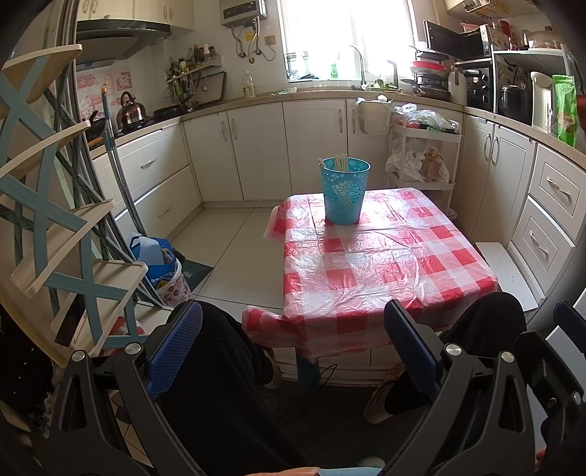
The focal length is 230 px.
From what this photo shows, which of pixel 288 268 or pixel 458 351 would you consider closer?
pixel 458 351

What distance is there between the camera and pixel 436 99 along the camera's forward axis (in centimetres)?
94.5

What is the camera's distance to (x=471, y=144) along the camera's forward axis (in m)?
0.906

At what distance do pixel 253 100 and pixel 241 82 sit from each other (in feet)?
2.053

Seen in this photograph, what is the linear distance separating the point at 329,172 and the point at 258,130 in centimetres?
97.2

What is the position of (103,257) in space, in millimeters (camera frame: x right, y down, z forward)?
(-496, 51, 441)

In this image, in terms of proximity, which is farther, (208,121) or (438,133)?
(208,121)

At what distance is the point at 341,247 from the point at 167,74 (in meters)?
2.143

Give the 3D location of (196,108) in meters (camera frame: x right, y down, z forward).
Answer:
(-0.803, -1.088, 1.546)

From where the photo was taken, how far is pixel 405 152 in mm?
974

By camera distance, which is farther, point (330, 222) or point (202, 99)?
point (202, 99)

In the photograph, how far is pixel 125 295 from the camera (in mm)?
346

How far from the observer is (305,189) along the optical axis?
1.491 m

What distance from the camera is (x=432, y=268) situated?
435 millimetres

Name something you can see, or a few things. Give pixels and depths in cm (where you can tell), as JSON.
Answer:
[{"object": "blue-and-cream folding rack", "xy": [55, 219]}, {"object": "white trolley", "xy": [426, 134], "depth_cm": 85.7}, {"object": "bag", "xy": [160, 267], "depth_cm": 71.9}, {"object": "red-and-white checked cloth", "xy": [381, 267], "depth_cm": 46.3}, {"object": "blue plastic cup", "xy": [344, 194], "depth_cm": 55.6}]

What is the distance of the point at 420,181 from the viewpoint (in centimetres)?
102.1

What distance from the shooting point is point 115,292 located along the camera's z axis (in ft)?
1.066

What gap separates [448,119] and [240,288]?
59.93 inches
